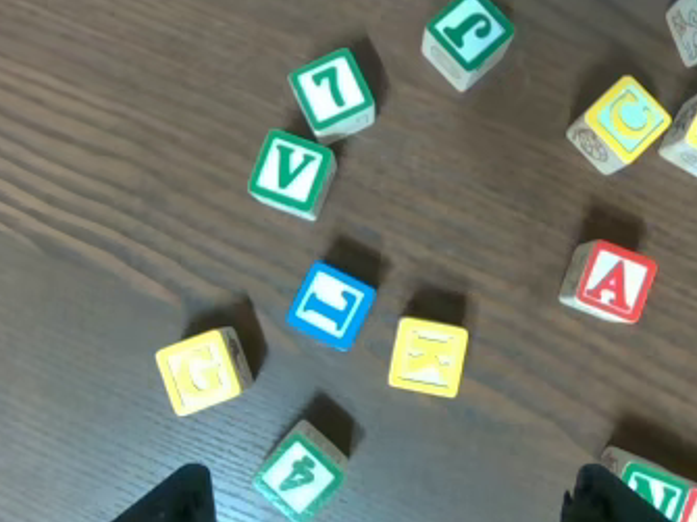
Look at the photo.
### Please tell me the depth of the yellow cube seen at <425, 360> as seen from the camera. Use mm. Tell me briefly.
About 293 mm.

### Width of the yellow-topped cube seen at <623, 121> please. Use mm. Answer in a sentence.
It measures about 37 mm.

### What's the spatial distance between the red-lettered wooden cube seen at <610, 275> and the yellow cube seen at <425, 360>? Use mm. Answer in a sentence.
They're about 89 mm apart.

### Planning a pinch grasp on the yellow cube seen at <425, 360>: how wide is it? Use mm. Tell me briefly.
About 31 mm across.

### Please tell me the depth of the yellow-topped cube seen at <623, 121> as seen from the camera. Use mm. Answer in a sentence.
I'd say 298 mm.

